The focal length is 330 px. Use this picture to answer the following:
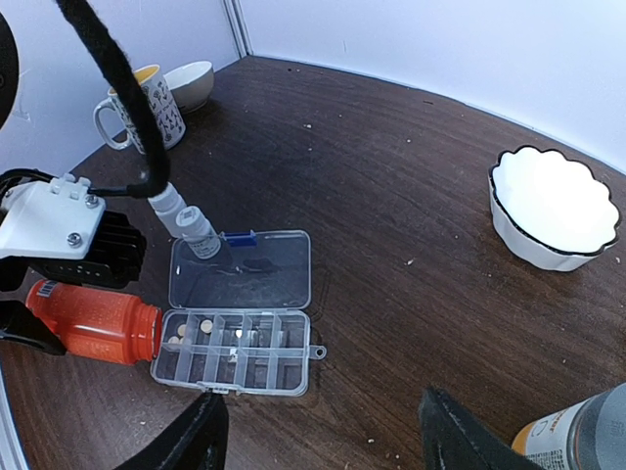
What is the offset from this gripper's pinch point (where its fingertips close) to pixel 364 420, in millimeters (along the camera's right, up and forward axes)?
(31, -76, 113)

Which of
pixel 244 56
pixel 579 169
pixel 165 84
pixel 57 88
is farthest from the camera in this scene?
pixel 244 56

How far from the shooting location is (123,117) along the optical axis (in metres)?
0.408

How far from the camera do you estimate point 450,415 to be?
2.90 inches

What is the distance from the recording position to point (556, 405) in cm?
17.9

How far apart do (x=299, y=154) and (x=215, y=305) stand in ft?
0.701

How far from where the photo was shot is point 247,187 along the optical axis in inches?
14.91

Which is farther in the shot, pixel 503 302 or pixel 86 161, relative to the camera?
pixel 86 161

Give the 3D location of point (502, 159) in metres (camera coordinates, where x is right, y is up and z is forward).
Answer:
(0.181, 0.072, 0.286)

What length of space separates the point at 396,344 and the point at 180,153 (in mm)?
398

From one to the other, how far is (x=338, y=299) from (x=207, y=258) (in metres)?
0.137

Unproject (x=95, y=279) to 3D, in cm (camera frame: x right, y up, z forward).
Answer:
(-10.9, -2.3, 13.7)

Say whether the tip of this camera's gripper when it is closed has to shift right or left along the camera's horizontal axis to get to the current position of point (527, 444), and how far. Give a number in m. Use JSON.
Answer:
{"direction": "right", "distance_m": 0.126}

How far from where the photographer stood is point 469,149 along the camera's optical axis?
1.209ft

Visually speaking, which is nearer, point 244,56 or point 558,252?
point 558,252

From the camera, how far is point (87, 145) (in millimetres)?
554

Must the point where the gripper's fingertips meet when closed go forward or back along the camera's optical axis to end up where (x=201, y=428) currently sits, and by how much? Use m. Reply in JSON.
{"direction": "back", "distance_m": 0.018}

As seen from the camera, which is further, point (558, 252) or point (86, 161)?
point (86, 161)

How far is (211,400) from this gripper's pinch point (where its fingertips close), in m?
0.034

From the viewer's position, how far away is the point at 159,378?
240mm

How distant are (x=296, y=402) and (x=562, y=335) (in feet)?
0.721

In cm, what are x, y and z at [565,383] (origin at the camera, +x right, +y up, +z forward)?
(19.1, -11.6, 18.7)

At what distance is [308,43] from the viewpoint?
1.958ft

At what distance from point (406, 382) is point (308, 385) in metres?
0.072

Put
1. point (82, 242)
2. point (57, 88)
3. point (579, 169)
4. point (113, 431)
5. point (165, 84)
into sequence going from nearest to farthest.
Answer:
1. point (82, 242)
2. point (113, 431)
3. point (579, 169)
4. point (165, 84)
5. point (57, 88)

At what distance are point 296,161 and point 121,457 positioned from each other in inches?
14.35

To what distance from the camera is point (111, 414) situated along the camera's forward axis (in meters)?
0.222
